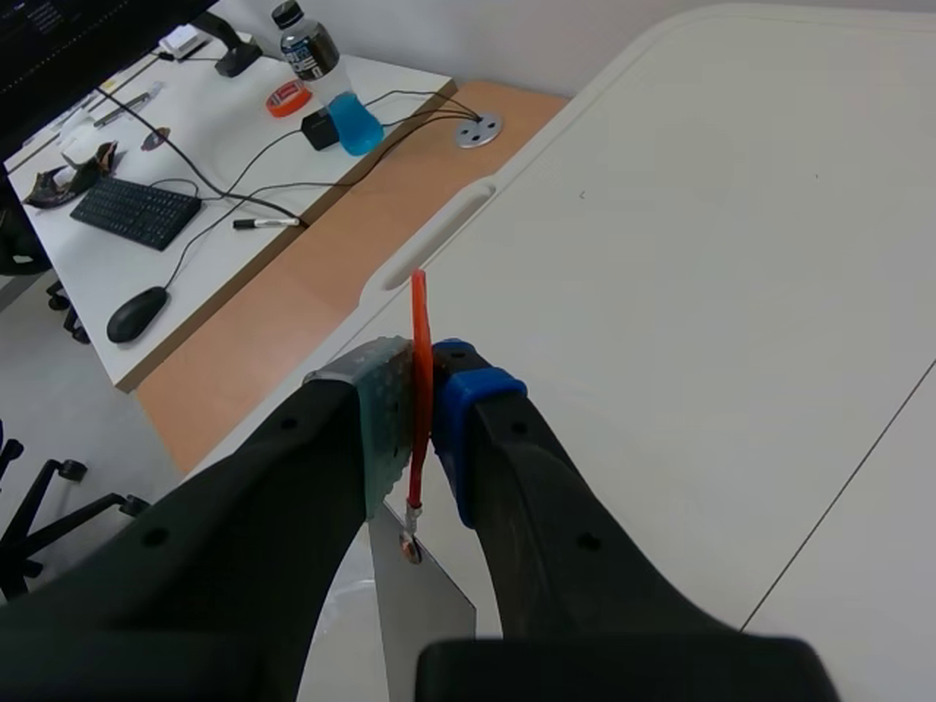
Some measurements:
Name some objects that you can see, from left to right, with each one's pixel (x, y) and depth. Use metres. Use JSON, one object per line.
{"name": "black computer mouse", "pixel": [129, 322], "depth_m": 0.828}
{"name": "black keyboard", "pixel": [152, 217], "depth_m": 1.004}
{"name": "red tape roll", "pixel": [287, 100], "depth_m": 1.080}
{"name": "blue drink bottle", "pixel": [310, 50], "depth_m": 0.761}
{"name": "black power adapter", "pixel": [318, 127], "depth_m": 0.913}

